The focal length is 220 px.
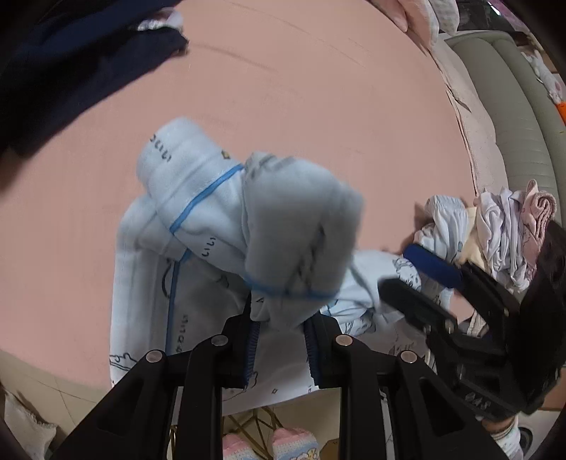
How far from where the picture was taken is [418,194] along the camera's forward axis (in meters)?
0.200

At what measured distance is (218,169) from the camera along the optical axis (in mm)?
95

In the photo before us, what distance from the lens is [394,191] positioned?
0.585 feet

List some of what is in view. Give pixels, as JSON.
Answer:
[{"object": "pale-blue pyjamas", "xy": [198, 226]}]

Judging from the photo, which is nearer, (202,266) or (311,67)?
(202,266)

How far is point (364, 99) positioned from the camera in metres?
0.168

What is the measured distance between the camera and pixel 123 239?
0.284 ft

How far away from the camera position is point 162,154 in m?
0.090

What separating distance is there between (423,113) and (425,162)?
0.106m

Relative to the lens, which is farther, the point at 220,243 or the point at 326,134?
the point at 326,134

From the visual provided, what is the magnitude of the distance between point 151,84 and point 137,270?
0.112 m

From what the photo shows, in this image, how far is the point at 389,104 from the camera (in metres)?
0.188

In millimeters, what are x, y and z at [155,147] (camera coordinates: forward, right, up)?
(89, -62, 47)

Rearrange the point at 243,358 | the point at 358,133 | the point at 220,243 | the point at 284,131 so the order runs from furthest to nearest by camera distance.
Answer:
the point at 358,133, the point at 284,131, the point at 220,243, the point at 243,358

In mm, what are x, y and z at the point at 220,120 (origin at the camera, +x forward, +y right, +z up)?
(112, -36, 73)

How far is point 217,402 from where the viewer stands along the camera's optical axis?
5.3cm

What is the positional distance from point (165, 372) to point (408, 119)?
0.323 metres

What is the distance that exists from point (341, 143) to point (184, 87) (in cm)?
11.9
